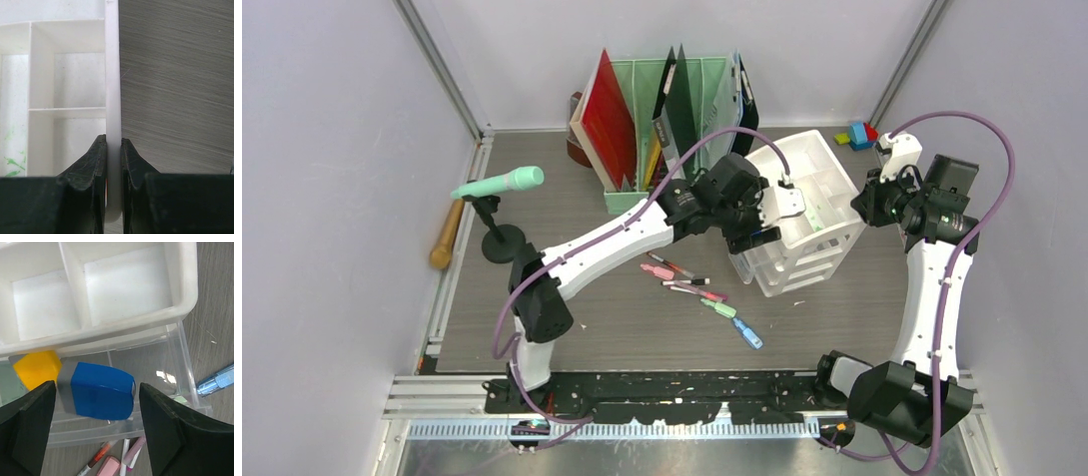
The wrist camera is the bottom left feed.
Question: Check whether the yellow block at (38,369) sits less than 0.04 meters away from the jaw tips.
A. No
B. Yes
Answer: A

